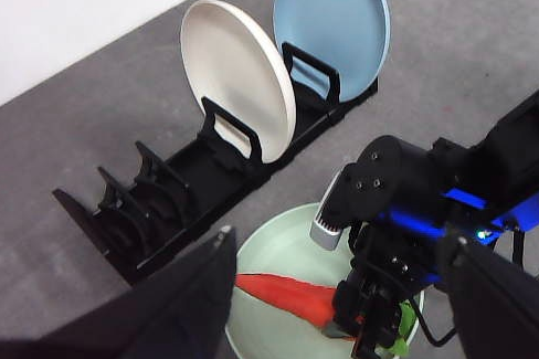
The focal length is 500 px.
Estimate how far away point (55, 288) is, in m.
0.554
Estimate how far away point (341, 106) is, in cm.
68.1
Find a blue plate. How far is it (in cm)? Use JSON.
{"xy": [333, 12], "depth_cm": 67.2}
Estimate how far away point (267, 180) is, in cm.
63.1
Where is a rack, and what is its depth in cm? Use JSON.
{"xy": [178, 190], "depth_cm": 60.2}
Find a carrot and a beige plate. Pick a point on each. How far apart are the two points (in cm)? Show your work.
Carrot: at (288, 291), depth ≈ 51.3 cm
Beige plate: at (238, 78), depth ≈ 61.8 cm
Offset across the image ≈ 24.1 cm
Depth offset = 61.8 - 51.3 = 10.5 cm
Distance = √(offset across the image² + depth offset²) = √(24.1² + 10.5²) = 26.3 cm
